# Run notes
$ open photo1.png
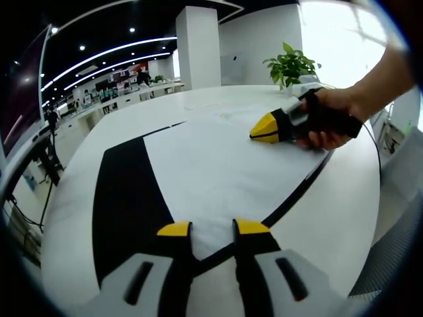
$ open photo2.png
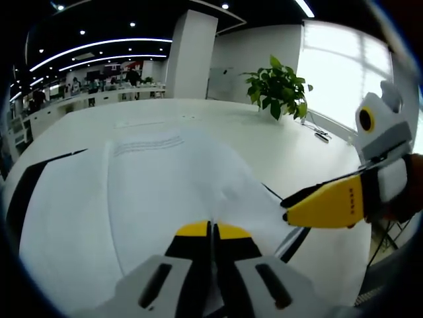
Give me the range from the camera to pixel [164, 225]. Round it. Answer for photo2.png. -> about 11 centimetres
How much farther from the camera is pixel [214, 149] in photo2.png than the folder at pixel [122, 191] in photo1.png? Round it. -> 9 centimetres
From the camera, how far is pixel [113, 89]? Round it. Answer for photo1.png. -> about 347 centimetres
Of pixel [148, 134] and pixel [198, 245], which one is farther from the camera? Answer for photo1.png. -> pixel [148, 134]
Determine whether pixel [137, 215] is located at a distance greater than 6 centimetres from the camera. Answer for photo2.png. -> yes
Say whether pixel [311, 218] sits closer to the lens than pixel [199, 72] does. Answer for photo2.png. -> yes
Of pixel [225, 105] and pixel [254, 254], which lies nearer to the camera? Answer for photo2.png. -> pixel [254, 254]
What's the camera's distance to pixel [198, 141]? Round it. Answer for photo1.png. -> about 25 centimetres
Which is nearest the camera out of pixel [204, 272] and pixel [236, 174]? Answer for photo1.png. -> pixel [204, 272]
